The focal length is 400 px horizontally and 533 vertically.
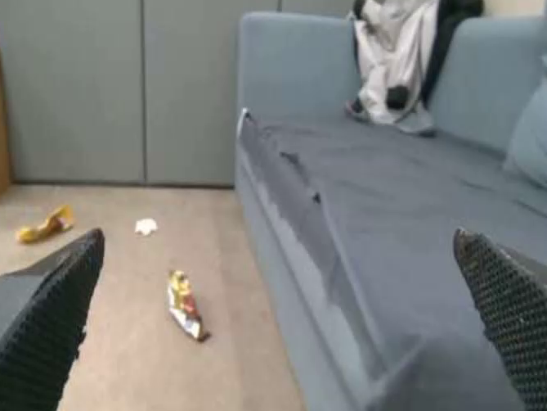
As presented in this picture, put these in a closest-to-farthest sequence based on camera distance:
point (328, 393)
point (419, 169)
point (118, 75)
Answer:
1. point (328, 393)
2. point (419, 169)
3. point (118, 75)

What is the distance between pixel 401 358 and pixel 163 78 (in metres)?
1.470

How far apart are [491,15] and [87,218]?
1.408 m

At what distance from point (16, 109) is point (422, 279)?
1.631m

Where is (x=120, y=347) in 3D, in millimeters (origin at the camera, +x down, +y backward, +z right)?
(217, -783, -311)

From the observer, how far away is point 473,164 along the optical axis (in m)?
1.017

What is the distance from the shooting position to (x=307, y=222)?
2.039 feet

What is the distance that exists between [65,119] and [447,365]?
161.5 cm

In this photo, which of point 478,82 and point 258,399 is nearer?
point 258,399

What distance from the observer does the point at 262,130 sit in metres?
1.118

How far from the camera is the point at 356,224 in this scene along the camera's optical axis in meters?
0.570

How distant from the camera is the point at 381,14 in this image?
61.62 inches

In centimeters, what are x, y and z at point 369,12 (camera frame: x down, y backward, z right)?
(-54.3, -157.3, 35.8)

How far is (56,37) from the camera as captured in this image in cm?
149.9

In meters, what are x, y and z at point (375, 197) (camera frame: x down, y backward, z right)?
(-0.009, -0.690, 0.171)

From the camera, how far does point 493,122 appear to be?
114.4 centimetres

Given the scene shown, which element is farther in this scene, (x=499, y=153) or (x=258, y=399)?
(x=499, y=153)

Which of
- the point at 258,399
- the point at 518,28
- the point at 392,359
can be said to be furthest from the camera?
the point at 518,28

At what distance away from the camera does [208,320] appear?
906 millimetres

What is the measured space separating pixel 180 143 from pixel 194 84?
196mm

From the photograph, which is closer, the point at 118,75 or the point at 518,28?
the point at 518,28

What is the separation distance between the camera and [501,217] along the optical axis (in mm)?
682

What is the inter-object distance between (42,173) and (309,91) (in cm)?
112.7
